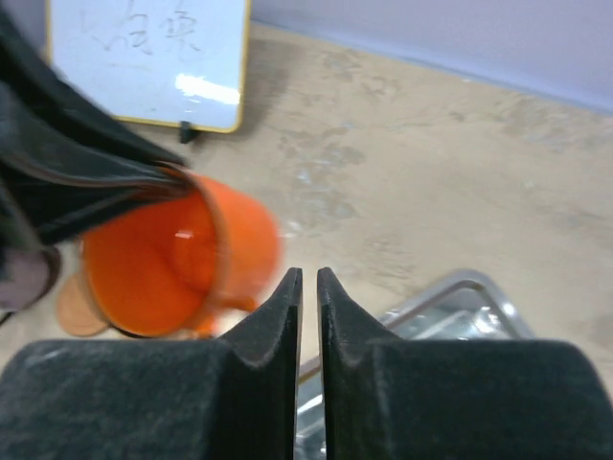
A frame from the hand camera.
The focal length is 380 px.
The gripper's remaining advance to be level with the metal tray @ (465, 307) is 12.9 centimeters.
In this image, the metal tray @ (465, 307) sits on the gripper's right.
